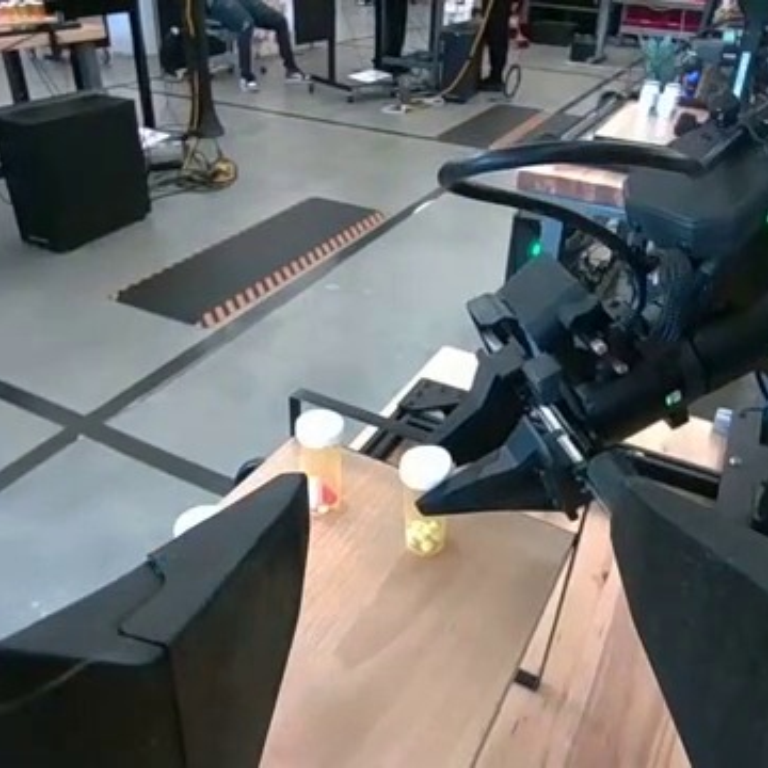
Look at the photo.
The yellow bottle at (423, 466) is at a depth of 361 mm.
The arm's lateral step to align the jaws with the yellow bottle at (423, 466) is 5 mm left.
